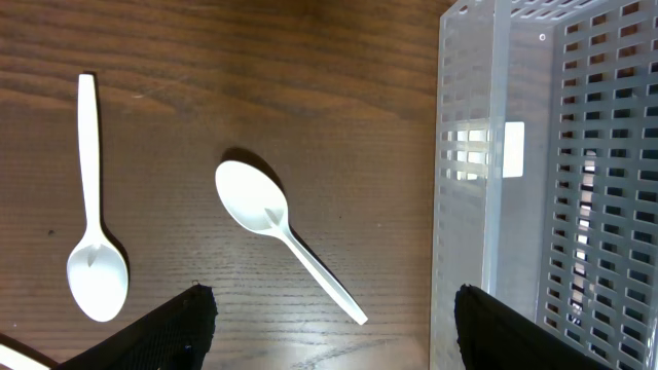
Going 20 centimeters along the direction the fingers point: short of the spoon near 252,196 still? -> No
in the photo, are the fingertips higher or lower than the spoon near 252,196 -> Lower
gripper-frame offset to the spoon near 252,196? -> 5.6 centimeters to the left, then 3.9 centimeters down, then 13.9 centimeters forward
